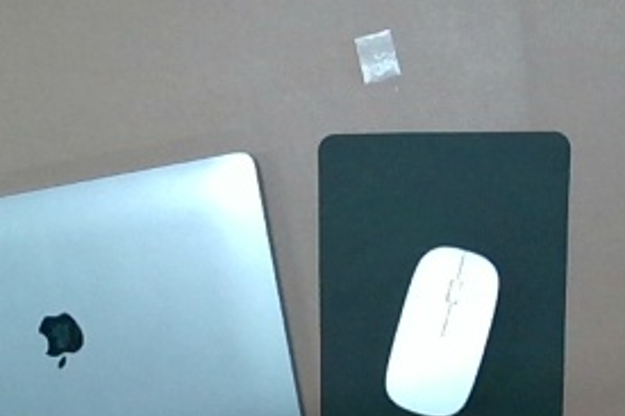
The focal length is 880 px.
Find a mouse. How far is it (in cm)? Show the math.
Position in the image: (448, 312)
Opposite edges: (419, 414), (465, 250)
Size in pixels = sqrt((465 - 419)**2 + (414 - 250)**2) = 170 px
Physical size ~ 11.4 cm
Distance from the camera = focal length * physical size / size in pixels = 880 * 11.4 / 170 = 59.0 cm
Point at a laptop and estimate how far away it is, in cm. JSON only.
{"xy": [69, 339], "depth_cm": 60.2}
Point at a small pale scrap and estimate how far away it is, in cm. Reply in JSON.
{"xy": [378, 46], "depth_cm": 56.6}
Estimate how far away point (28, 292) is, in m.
0.600
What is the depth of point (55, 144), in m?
0.596
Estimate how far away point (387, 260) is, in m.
0.586
